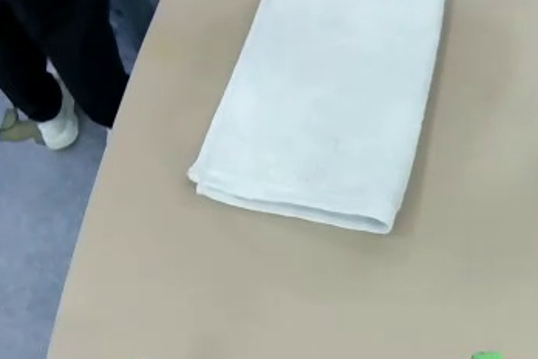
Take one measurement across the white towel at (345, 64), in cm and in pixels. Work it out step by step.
Real size ≈ 17.6 cm
Edge pixels: (246, 39), (429, 85)
Size in pixels = √((429 - 246)² + (85 - 39)²) = 189 px
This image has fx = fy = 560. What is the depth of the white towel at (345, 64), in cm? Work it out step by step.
Depth = focal length · real size / size in pixels = 560 · 17.6 / 189 = 52.1 cm
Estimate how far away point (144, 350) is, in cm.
42.8
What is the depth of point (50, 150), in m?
1.516
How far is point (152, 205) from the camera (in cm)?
46.7
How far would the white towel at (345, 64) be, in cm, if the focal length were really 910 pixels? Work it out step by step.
Depth = focal length · real size / size in pixels = 910 · 17.6 / 189 = 84.7 cm
